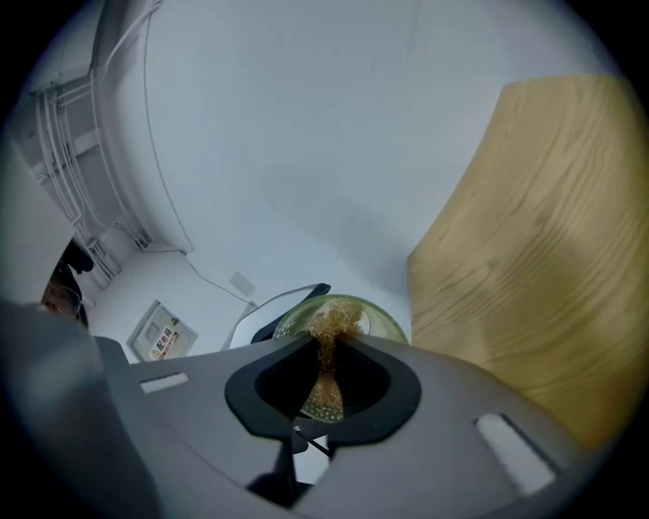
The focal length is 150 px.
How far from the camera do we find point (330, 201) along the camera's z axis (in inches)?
18.37

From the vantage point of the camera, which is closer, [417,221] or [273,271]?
[417,221]

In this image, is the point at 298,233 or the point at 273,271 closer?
the point at 298,233

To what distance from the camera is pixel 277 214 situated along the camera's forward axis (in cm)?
56.7

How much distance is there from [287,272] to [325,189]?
1.672 ft

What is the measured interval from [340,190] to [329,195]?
0.131ft

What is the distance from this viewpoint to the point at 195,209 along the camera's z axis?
707 mm

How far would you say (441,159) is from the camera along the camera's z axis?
29.0 cm

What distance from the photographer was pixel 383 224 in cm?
46.2

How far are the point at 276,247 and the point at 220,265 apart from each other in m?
0.675

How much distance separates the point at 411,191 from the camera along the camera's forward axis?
1.212 ft

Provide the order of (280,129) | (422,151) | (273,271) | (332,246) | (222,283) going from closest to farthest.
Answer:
1. (422,151)
2. (280,129)
3. (332,246)
4. (273,271)
5. (222,283)

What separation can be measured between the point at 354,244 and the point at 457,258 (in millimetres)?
336

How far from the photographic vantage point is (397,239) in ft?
1.576

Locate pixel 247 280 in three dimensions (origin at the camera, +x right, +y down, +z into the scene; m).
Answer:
(-0.571, 0.188, 1.054)

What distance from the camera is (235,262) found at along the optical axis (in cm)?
93.2

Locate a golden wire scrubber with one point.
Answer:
(328, 341)

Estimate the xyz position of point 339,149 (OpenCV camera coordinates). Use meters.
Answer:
(0.037, -0.279, 0.357)
